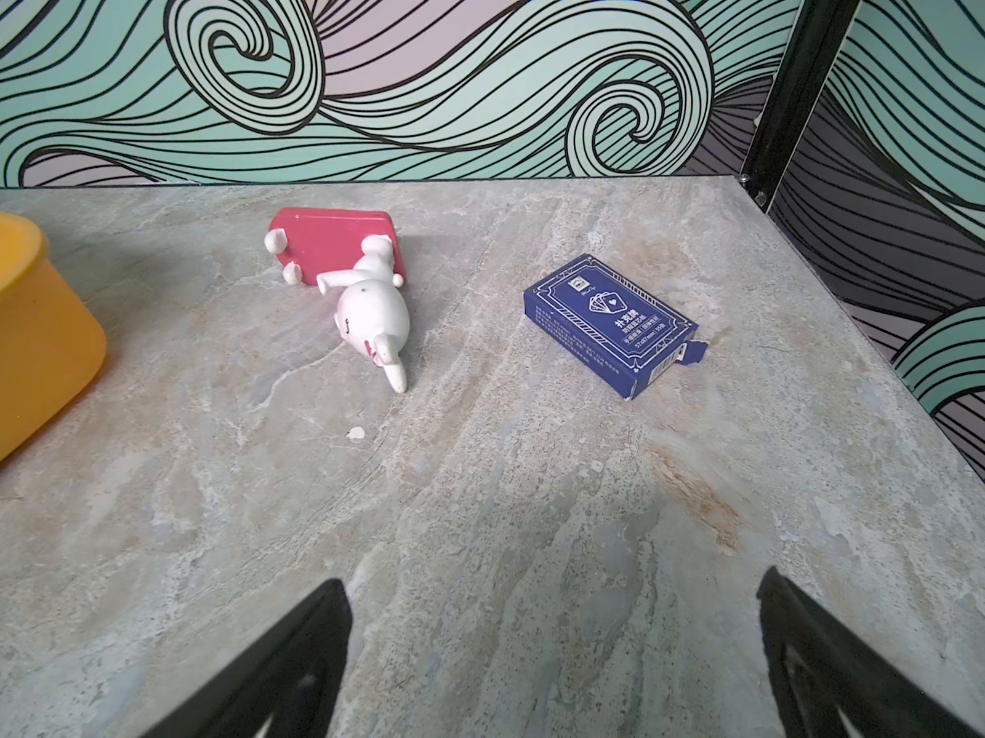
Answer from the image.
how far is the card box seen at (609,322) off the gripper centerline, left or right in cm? 3.8 to the right
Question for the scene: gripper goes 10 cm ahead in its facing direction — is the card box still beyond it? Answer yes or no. Yes.
